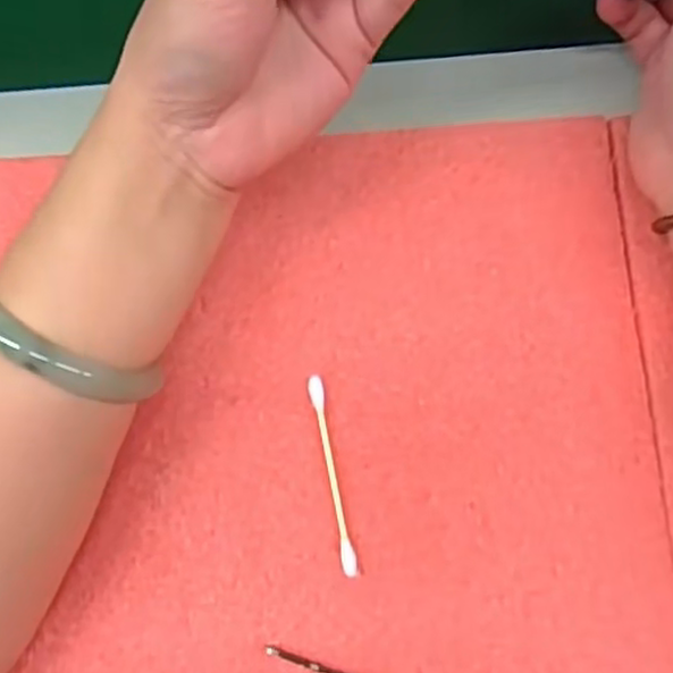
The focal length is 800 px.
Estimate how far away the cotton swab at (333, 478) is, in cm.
29.5
